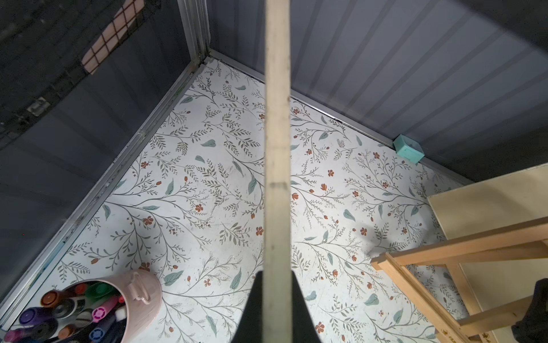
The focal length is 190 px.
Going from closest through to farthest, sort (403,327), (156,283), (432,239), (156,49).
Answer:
(156,283)
(403,327)
(156,49)
(432,239)

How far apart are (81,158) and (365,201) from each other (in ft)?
1.929

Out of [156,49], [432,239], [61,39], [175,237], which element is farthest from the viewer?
[432,239]

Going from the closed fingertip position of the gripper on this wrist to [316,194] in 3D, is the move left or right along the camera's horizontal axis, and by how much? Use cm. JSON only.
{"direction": "right", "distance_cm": 9.8}

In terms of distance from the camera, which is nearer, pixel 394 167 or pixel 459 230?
pixel 459 230

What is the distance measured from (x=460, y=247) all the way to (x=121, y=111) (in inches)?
24.97

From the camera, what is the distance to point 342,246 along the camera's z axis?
412 mm

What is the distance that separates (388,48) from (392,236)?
0.373 meters

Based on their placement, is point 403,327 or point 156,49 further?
point 156,49

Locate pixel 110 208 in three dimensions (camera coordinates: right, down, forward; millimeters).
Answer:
(-302, 64, 354)

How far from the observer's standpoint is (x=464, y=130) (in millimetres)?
447

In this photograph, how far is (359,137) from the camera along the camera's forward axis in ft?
1.689

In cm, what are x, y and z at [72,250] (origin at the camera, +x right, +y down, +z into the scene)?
(-34.0, 12.4, 32.3)

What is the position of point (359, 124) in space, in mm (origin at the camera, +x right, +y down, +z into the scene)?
(234, -120, 529)

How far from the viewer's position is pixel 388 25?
13.56 inches

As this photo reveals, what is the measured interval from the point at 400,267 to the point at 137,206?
494mm

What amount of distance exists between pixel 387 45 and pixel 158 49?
18.69 inches

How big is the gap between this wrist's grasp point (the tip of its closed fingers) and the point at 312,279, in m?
0.331

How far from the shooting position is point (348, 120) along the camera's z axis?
0.524m

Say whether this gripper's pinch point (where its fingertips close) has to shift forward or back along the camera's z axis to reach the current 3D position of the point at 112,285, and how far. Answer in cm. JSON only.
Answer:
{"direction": "forward", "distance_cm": 14.1}

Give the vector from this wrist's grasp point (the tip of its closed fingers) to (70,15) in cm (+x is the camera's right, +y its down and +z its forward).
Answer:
(-13.0, -14.3, 2.7)

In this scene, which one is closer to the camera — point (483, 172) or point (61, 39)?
point (61, 39)

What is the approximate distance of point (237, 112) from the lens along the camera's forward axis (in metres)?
0.469

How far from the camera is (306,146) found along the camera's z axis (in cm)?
47.5

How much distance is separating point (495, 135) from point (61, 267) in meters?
0.880

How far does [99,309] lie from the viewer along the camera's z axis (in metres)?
0.198

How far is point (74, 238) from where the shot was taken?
13.08 inches
